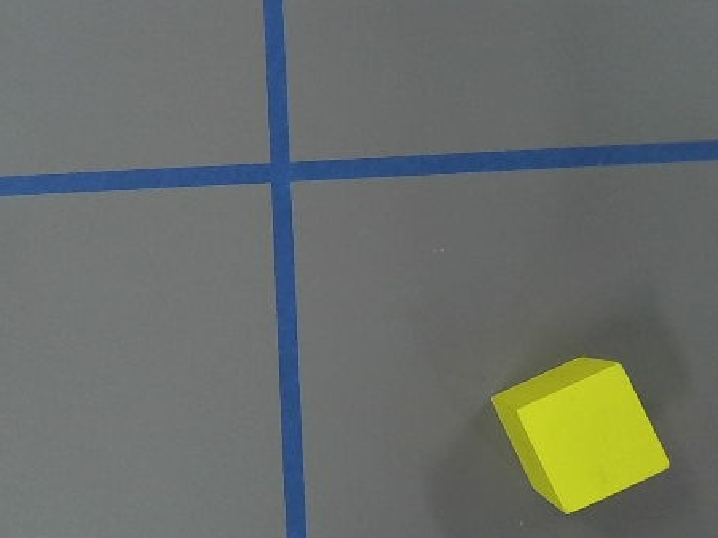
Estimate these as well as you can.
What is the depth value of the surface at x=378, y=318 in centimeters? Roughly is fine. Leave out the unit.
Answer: 37
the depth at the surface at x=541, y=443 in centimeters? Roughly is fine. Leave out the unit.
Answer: 32
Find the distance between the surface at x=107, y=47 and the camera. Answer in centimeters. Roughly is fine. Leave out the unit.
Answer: 37
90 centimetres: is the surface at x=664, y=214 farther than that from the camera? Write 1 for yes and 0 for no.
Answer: 0
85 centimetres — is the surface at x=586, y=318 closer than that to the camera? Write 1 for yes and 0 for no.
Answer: 1
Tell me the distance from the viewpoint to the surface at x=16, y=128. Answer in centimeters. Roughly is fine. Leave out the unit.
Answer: 37
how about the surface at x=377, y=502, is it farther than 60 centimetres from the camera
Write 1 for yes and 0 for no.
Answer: 0
